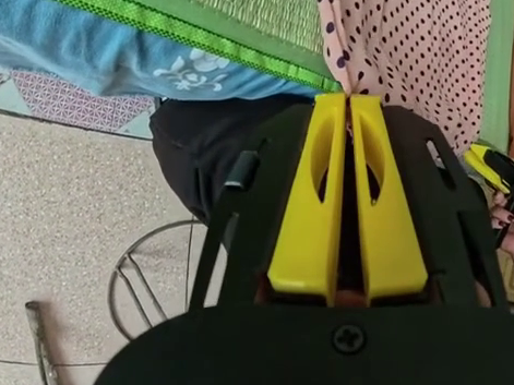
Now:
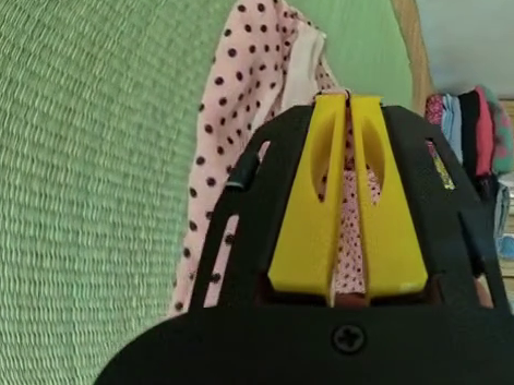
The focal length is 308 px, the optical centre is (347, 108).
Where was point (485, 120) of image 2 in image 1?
out of view
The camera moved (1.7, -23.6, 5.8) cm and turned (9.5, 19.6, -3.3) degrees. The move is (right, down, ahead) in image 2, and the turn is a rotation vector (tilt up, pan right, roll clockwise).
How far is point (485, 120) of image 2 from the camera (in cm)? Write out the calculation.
Same point in image 1: out of view, so can't triangulate
Depth by eye ≈ 141.4 cm
